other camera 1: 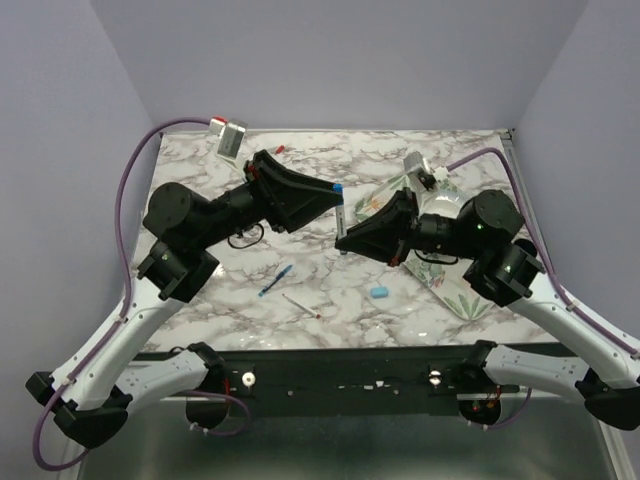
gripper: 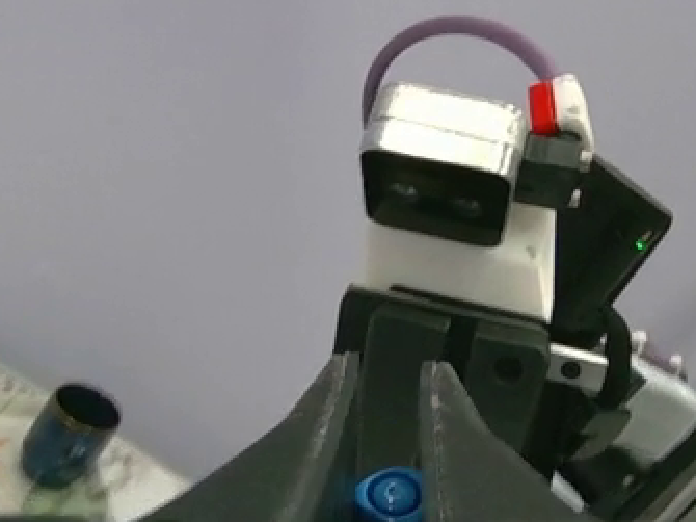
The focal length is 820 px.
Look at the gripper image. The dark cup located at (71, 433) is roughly 0.060m across.
